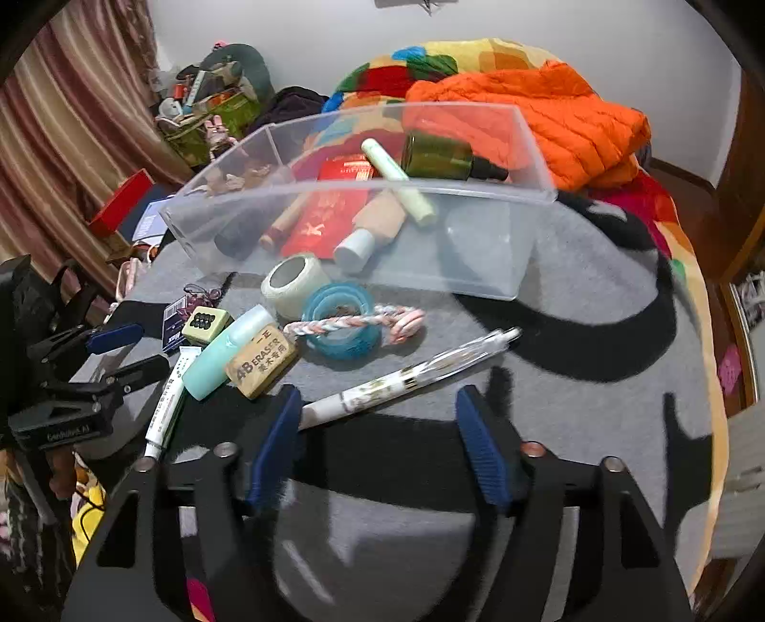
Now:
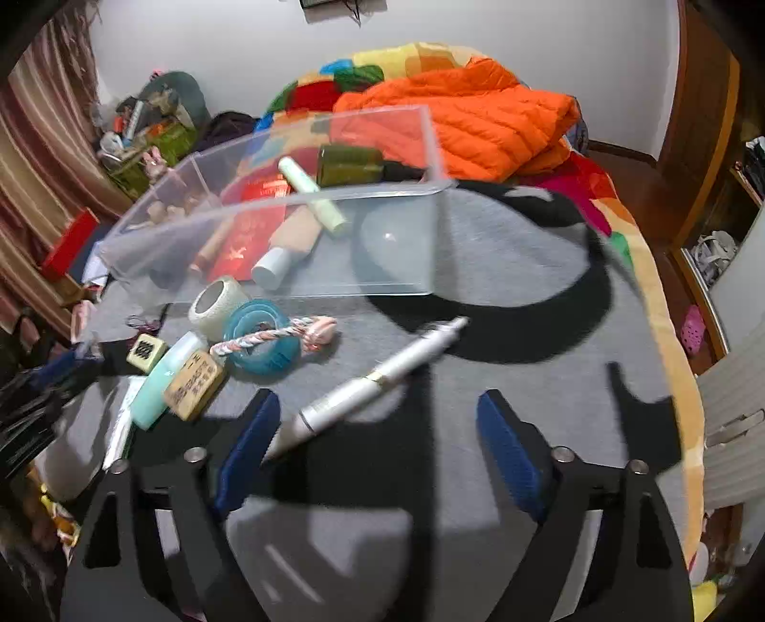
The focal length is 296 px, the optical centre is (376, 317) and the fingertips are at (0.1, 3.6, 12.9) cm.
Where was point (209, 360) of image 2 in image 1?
[280, 338]
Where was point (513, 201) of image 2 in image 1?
[596, 218]
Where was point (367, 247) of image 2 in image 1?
[454, 243]
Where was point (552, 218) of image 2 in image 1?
[632, 242]
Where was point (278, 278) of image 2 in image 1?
[363, 262]
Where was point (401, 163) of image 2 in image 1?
[488, 161]
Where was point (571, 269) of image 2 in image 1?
[642, 294]
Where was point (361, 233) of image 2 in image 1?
[447, 227]
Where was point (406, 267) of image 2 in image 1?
[492, 269]
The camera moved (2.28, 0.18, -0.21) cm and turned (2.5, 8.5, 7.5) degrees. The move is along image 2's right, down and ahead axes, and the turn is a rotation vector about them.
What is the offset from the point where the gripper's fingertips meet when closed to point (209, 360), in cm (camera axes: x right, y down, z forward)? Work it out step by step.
In image 1: (280, 338)
Lens distortion: too large to triangulate
Depth by eye ≈ 14.9 cm
Right of the camera ≈ -9.6 cm
Down from the camera ≈ 2.5 cm
Offset = (right, down, depth) − fingertips = (-9.6, 2.5, 14.9) − (0.1, 3.6, 12.9) = (-9.7, -1.1, 2.0) cm
Between the fingers? no
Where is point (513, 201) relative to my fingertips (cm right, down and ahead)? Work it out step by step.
In image 1: (596, 218)
Lens distortion: too large to triangulate
Depth by eye ≈ 19.5 cm
Right of the camera ≈ 10.4 cm
Down from the camera ≈ -8.8 cm
Offset = (right, down, depth) − fingertips = (10.4, -8.8, 19.5) − (0.1, 3.6, 12.9) = (10.3, -12.4, 6.6) cm
Between the fingers? no
